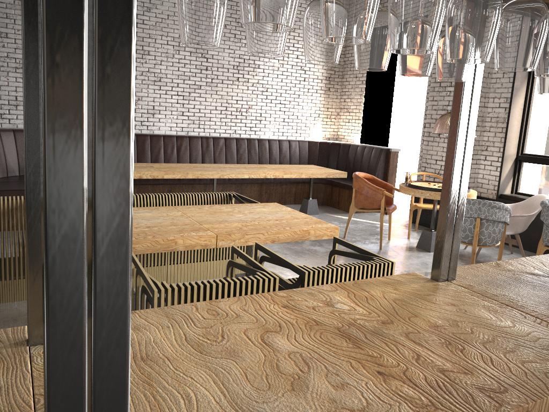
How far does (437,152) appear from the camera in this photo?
23.9 ft

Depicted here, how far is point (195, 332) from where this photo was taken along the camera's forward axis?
43.8 inches

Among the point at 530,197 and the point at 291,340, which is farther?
the point at 530,197

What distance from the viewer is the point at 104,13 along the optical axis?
432 millimetres

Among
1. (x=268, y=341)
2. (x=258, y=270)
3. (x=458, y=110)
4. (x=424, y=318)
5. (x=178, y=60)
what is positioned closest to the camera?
(x=268, y=341)

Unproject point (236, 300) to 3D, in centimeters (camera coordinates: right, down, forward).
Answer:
(-11, 29, 132)

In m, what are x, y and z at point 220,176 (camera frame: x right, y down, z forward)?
(-0.75, -0.28, 6.55)

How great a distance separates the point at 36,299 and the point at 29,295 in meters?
0.02

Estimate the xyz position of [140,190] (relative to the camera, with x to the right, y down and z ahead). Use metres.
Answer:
(-2.06, -0.09, 7.28)

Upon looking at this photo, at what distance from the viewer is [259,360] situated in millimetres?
1003

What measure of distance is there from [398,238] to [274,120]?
150 inches

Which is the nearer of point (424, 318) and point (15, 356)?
point (15, 356)

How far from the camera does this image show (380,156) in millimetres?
8253

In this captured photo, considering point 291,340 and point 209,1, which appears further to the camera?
point 291,340

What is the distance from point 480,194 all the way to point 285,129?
3929 mm

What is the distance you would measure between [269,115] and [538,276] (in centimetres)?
778

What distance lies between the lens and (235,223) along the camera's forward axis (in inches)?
138

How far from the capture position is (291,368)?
3.21 ft

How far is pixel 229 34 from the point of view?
8554mm

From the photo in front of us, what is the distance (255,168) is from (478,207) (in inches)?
140

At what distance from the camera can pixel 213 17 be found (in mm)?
913

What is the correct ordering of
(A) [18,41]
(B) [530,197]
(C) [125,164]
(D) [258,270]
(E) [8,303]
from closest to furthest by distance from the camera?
(C) [125,164], (D) [258,270], (E) [8,303], (B) [530,197], (A) [18,41]

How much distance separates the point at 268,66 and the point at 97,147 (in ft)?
29.2
